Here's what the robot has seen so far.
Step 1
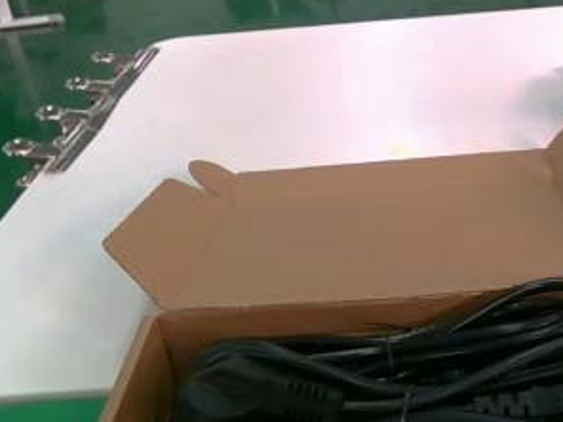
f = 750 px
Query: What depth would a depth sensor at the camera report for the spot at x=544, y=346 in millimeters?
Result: In camera coordinates, the spot at x=544, y=346 has a depth of 302 mm.
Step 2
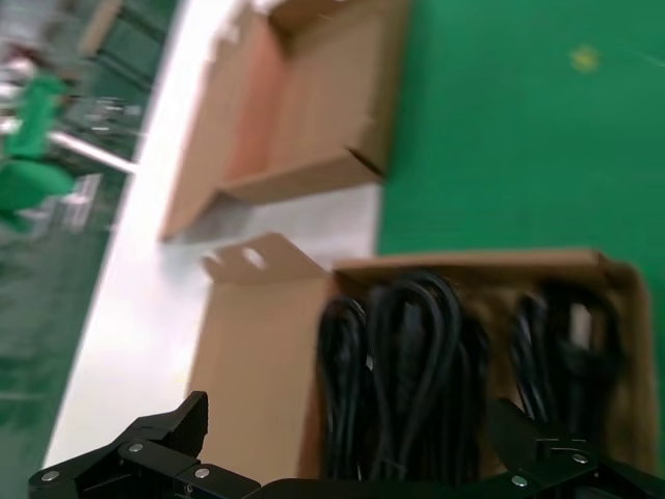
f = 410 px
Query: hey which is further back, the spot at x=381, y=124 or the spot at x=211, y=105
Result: In terms of distance to the camera, between the spot at x=381, y=124 and the spot at x=211, y=105 the larger belongs to the spot at x=211, y=105.
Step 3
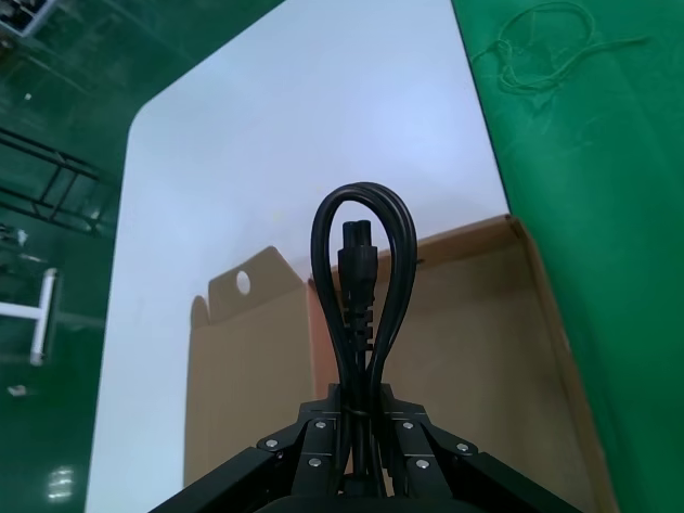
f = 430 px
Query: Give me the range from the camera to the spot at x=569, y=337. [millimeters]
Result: The z-distance from the camera to the spot at x=569, y=337 is 292 mm.
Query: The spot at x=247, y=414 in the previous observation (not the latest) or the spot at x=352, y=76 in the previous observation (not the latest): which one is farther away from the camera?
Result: Of the two, the spot at x=247, y=414 in the previous observation (not the latest) and the spot at x=352, y=76 in the previous observation (not the latest), the farther is the spot at x=352, y=76 in the previous observation (not the latest).
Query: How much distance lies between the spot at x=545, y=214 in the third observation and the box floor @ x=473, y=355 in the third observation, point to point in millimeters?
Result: Between the spot at x=545, y=214 in the third observation and the box floor @ x=473, y=355 in the third observation, the distance is 119 mm.
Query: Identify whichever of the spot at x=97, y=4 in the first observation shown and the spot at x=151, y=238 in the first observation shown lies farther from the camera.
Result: Of the spot at x=97, y=4 in the first observation shown and the spot at x=151, y=238 in the first observation shown, the more remote from the camera is the spot at x=97, y=4 in the first observation shown.
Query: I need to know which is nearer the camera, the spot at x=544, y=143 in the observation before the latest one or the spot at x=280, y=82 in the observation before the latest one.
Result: Checking the spot at x=544, y=143 in the observation before the latest one against the spot at x=280, y=82 in the observation before the latest one, the one with less depth is the spot at x=544, y=143 in the observation before the latest one.
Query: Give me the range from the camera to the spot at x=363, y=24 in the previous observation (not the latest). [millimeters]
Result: The z-distance from the camera to the spot at x=363, y=24 in the previous observation (not the latest) is 412 mm.
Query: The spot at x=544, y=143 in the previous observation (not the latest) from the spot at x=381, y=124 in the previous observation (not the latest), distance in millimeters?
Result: distance from the spot at x=544, y=143 in the previous observation (not the latest) to the spot at x=381, y=124 in the previous observation (not the latest) is roughly 128 mm
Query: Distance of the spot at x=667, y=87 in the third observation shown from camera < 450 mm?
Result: yes
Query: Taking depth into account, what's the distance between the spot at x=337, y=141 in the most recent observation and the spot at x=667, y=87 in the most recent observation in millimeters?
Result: Going straight from the spot at x=337, y=141 in the most recent observation to the spot at x=667, y=87 in the most recent observation covers 264 mm.
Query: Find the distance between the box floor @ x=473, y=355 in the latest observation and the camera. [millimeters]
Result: The camera is separated from the box floor @ x=473, y=355 in the latest observation by 313 mm.
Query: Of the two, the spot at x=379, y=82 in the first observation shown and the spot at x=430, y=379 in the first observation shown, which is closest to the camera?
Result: Between the spot at x=379, y=82 in the first observation shown and the spot at x=430, y=379 in the first observation shown, the one that comes first in depth is the spot at x=430, y=379 in the first observation shown.
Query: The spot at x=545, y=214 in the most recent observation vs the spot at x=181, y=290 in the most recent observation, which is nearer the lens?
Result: Looking at the spot at x=545, y=214 in the most recent observation and the spot at x=181, y=290 in the most recent observation, the camera sits closer to the spot at x=545, y=214 in the most recent observation.
